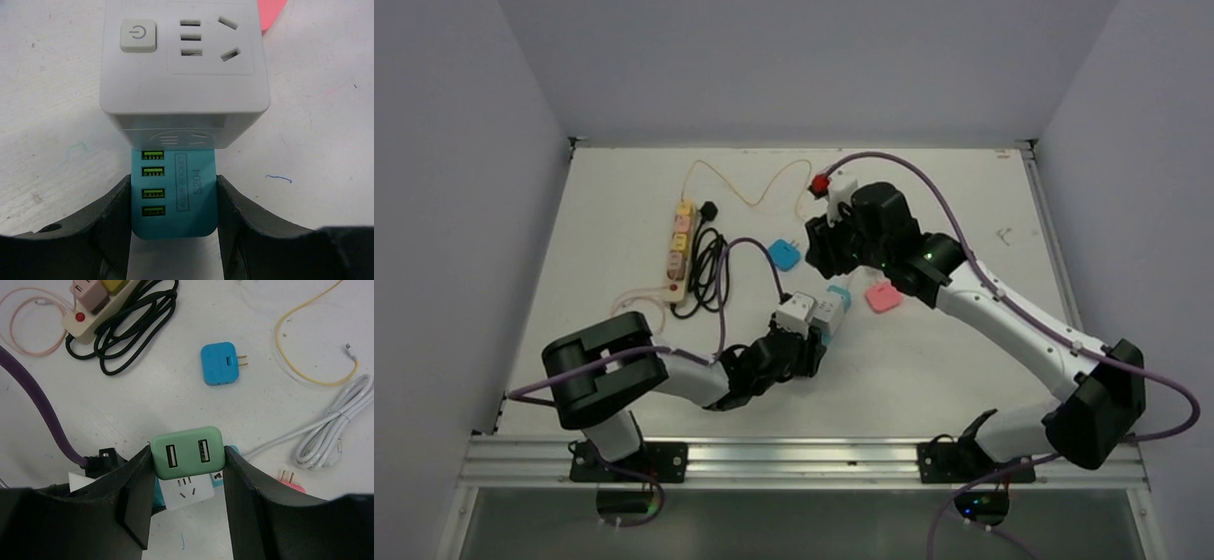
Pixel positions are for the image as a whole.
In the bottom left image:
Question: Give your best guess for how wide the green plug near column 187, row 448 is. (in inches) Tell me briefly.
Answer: Probably around 1.0 inches.

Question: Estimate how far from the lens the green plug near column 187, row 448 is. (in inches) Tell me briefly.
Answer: 5.0 inches, roughly.

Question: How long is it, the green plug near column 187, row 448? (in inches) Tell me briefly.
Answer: Maybe 1.6 inches.

